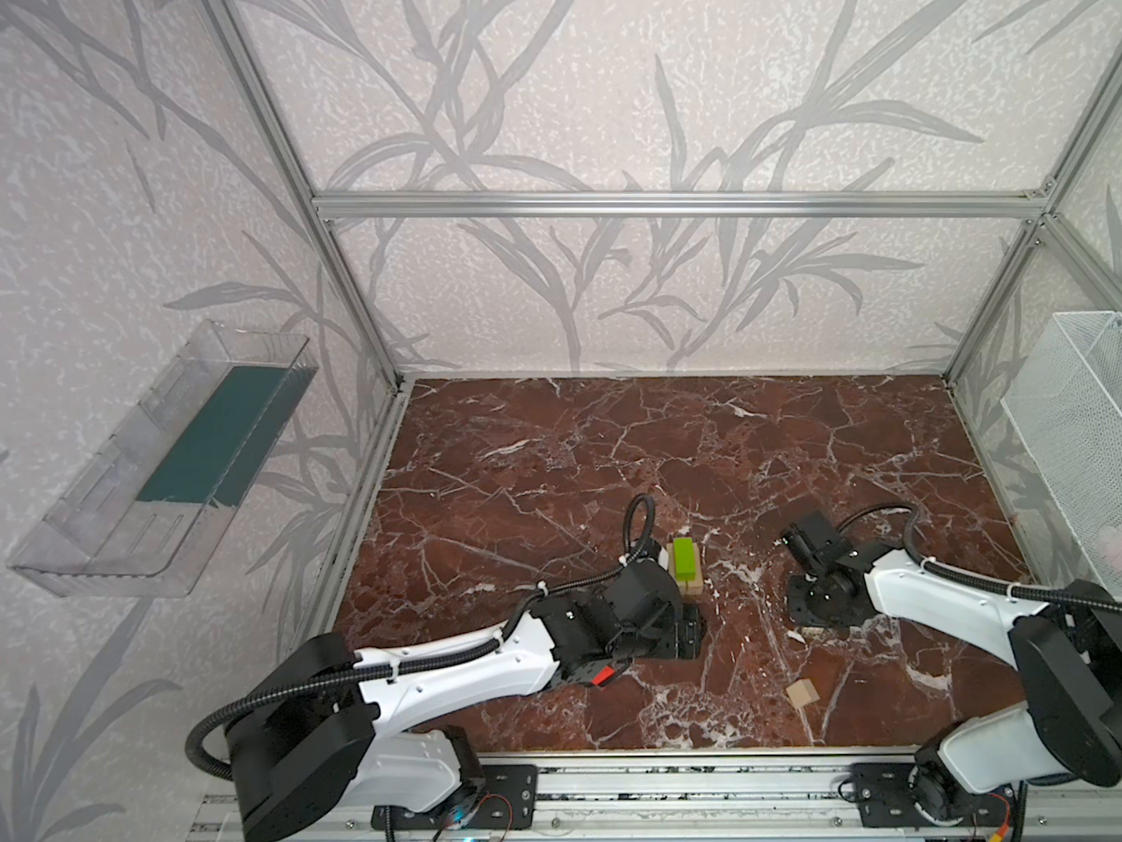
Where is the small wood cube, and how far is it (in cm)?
(802, 694), 82.9 cm
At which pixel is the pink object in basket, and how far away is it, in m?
(1113, 544), 0.764 m
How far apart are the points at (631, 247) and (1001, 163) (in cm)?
61.5
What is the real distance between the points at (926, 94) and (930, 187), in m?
0.155
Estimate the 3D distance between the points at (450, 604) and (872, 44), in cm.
102.6
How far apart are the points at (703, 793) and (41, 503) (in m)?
0.791
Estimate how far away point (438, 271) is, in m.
1.089
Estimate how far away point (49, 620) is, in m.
0.565
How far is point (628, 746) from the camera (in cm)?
79.8
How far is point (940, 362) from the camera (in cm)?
127.7
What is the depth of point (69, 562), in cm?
58.2
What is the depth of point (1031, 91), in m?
0.859
